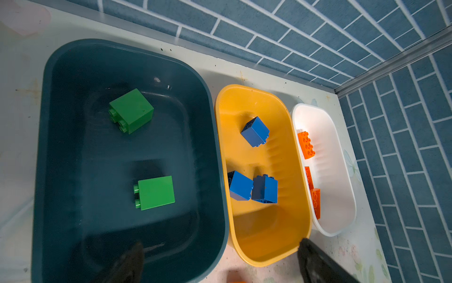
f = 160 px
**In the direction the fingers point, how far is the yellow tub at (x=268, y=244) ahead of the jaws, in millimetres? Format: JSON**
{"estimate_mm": 101}

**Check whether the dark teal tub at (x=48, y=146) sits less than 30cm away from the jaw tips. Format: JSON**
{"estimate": true}

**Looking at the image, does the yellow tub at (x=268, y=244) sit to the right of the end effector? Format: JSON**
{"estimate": true}

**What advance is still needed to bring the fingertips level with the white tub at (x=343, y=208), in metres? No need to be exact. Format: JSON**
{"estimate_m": 0.20}

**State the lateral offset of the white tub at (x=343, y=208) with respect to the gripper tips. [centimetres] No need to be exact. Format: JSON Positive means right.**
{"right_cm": 27}

